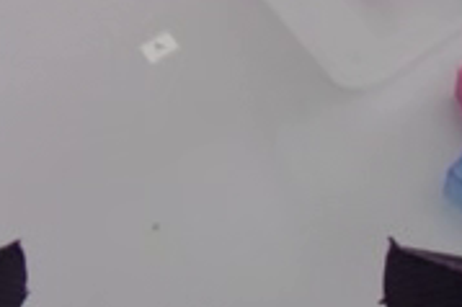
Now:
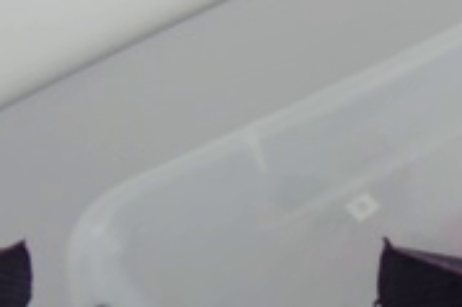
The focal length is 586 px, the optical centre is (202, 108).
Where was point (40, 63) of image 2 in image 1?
out of view
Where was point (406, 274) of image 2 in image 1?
on the gripper
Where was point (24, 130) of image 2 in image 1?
out of view
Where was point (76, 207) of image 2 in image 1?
out of view
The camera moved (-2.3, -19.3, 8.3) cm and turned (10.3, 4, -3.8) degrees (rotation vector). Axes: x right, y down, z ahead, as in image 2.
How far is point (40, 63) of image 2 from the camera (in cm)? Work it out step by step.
Same point in image 1: out of view, so can't triangulate
Depth ≈ 51.2 cm
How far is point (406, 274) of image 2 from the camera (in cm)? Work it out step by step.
Same point in image 1: it moves with the camera, so can't triangulate
Depth ≈ 9.5 cm
